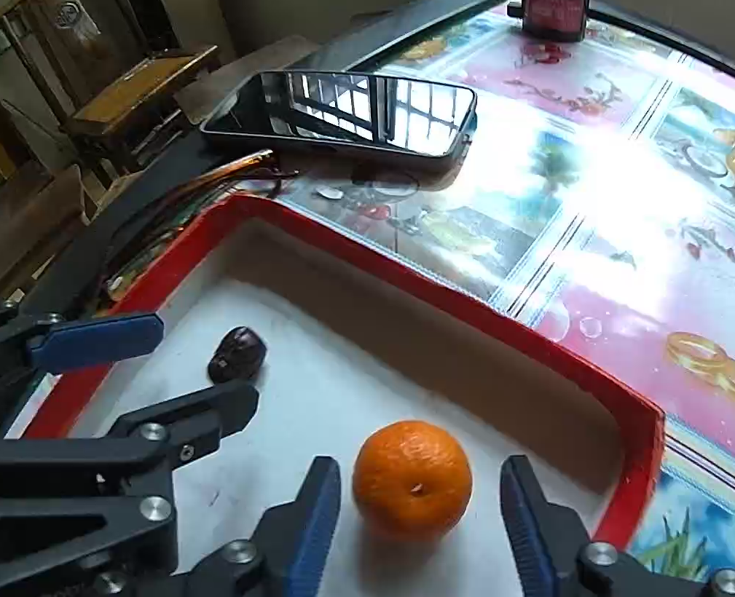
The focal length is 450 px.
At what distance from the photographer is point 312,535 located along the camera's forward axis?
0.08m

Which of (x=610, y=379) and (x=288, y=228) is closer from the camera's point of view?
(x=610, y=379)

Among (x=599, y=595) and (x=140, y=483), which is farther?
(x=140, y=483)

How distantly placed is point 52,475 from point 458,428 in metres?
0.13

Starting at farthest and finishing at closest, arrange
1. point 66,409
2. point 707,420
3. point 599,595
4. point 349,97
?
point 349,97 > point 66,409 > point 707,420 > point 599,595

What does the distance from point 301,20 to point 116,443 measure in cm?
162.6

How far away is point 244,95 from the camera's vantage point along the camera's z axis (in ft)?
0.91

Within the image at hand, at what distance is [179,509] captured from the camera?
0.15m

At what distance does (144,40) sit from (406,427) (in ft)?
5.40

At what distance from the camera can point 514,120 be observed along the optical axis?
0.25 metres

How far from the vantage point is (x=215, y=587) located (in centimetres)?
6.3

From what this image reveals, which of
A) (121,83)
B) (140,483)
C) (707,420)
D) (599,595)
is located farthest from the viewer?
(121,83)

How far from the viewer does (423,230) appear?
20.6cm

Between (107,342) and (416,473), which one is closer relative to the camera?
(416,473)

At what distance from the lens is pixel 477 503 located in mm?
133

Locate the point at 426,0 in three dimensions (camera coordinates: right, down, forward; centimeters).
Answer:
(4.9, -30.5, 37.9)

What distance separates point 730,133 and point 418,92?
22.2 centimetres

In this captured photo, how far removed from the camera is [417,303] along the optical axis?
16.5 centimetres

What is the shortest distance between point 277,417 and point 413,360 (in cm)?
5.5

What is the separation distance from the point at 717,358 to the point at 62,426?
287 millimetres

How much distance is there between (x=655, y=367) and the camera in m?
0.15

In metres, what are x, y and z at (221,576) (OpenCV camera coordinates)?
(-0.028, 0.048, 0.065)

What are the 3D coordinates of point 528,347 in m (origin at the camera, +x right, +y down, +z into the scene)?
(0.052, 0.015, 0.139)
